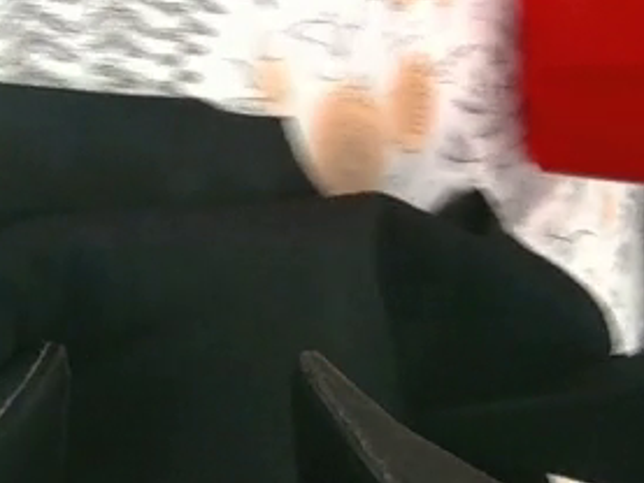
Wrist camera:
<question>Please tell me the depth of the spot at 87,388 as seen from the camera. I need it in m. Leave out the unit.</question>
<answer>0.167</answer>
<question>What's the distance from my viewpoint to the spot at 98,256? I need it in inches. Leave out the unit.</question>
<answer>6.4</answer>
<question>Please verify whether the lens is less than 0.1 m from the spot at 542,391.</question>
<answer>No.</answer>
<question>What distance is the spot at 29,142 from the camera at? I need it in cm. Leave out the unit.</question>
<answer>14.9</answer>
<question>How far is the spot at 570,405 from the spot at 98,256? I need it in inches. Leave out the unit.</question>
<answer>6.2</answer>
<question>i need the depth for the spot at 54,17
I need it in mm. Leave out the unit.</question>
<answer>153</answer>
